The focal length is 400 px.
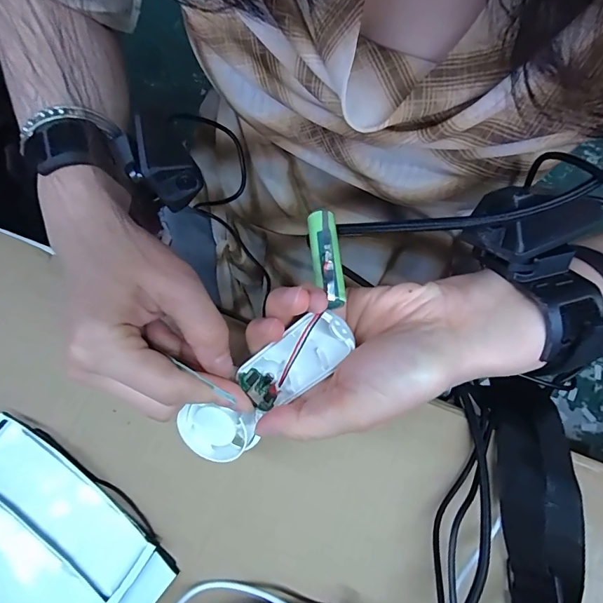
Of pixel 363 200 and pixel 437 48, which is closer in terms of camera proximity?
pixel 437 48

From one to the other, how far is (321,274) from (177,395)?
8.6 cm

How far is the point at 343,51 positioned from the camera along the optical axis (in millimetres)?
175

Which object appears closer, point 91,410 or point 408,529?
point 408,529

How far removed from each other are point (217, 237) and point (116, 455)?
0.827ft

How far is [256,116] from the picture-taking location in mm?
263

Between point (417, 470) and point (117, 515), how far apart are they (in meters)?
0.185

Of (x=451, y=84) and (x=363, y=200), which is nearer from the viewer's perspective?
(x=451, y=84)

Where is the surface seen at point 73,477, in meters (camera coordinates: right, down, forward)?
(-0.140, 0.108, 0.250)

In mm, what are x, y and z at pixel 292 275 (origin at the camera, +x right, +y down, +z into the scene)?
(-9, -26, 409)

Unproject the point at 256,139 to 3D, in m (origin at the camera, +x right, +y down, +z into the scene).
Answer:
(-0.039, -0.144, 0.361)

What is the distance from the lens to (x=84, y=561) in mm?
235

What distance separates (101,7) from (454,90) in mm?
253

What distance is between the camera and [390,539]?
0.800ft

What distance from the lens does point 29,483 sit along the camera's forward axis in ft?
0.819

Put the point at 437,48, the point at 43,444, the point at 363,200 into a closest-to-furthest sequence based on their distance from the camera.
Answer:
1. the point at 437,48
2. the point at 43,444
3. the point at 363,200

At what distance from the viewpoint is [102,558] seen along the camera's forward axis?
0.234m

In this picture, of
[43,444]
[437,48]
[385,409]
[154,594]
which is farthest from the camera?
[43,444]

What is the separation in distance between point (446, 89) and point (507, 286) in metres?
0.097

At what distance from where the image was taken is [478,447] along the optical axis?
0.251 meters

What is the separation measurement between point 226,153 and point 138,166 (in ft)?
0.594

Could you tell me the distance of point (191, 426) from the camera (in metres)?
0.222

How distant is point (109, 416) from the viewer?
0.269 meters
